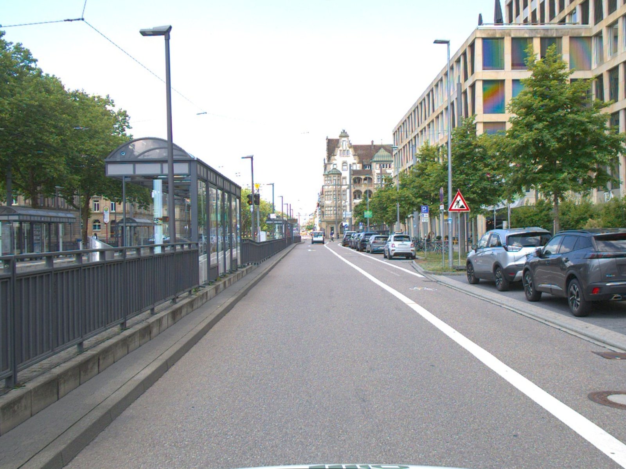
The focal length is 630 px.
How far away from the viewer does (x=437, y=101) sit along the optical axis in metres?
77.1

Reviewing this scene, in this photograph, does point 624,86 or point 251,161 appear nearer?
point 251,161

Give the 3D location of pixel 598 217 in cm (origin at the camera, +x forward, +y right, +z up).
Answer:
(3644, 1661, 94)

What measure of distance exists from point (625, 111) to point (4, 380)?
2238 inches

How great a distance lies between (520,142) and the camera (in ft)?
74.1

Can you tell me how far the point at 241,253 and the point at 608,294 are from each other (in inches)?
496

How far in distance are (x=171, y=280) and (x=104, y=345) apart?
3.61m

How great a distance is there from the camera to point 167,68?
11267mm

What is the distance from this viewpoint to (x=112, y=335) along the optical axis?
714 centimetres

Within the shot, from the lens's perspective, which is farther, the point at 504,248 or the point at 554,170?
the point at 554,170

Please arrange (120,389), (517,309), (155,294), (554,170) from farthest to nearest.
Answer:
(554,170), (517,309), (155,294), (120,389)

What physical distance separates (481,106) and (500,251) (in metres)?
43.8

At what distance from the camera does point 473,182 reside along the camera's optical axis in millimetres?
34537

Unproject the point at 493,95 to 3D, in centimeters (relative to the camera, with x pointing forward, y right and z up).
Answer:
(5813, 1673, 1228)

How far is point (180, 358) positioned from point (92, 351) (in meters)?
1.60

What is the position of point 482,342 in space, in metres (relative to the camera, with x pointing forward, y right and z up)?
(9.11, 2.46, -1.50)

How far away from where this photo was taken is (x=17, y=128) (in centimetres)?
4688

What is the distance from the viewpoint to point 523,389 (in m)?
6.31

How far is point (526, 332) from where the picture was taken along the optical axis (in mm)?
10189

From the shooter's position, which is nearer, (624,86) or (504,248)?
(504,248)

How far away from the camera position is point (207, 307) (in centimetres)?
1211

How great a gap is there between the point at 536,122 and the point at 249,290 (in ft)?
43.0

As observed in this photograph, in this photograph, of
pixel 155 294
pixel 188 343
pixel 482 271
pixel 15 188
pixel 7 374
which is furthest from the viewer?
pixel 15 188
